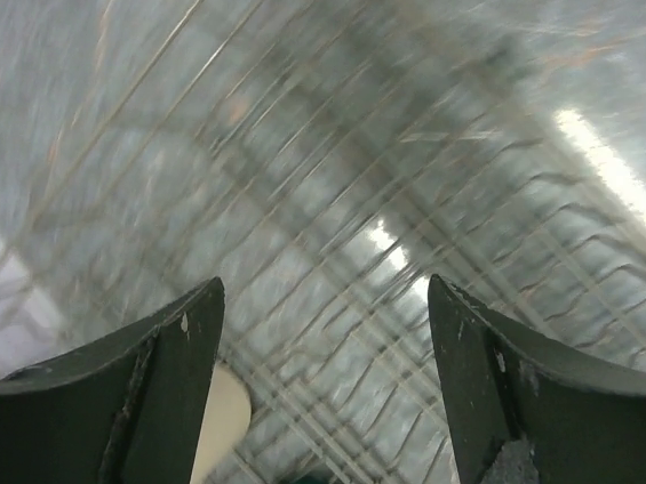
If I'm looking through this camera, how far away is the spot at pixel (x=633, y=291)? 12.6 inches
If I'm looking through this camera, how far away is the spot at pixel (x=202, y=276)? 15.4 inches
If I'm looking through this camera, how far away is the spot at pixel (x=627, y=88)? 11.8 inches
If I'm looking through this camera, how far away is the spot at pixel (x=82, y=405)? 2.6 inches
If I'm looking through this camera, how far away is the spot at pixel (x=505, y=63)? 12.3 inches
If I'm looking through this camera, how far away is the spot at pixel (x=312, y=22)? 13.2 inches
